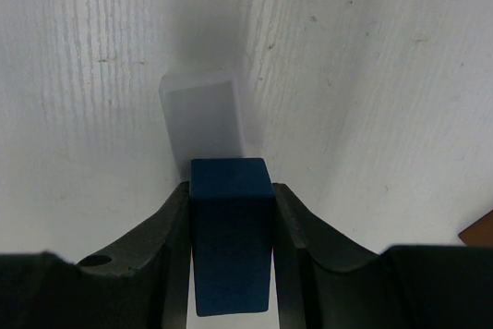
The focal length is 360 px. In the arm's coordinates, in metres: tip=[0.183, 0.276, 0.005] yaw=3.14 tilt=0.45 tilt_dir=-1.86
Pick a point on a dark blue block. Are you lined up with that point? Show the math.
Dark blue block: at (233, 194)
Where the gripper would land: (235, 181)
Error right in the picture: about -0.003 m
Error up in the picture: about 0.009 m (as if seen from straight overhead; perspective puts the point's pixel below the landing spot)
Picture right, in the arm's axes = (cos(yaw), sin(yaw)) = (cos(3.14), sin(3.14)) = (-1.000, 0.002)
Picture up, in the arm's axes = (-sin(yaw), cos(yaw)) = (-0.002, -1.000)
Move = error right * picture right + error up * picture up = -0.003 * (-1.000, 0.002) + 0.009 * (-0.002, -1.000) = (0.003, -0.009) m
Goal = tip + move = (0.183, 0.276) + (0.003, -0.009) = (0.186, 0.267) m
Length of the move = sqrt(0.003^2 + (-0.009)^2) = 0.009 m
Lined up (within 0.02 m)? 0.009 < 0.02, so yes
